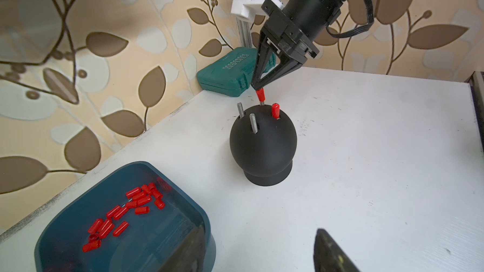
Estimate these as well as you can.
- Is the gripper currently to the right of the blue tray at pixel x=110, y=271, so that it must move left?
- Yes.
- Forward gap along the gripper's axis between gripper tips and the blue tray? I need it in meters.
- 0.090m.
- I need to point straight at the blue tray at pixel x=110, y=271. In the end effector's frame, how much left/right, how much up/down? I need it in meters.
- Left by 0.219m and down by 0.201m.
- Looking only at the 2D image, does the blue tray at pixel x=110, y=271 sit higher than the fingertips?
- No.
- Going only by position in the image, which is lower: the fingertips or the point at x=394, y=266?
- The point at x=394, y=266.
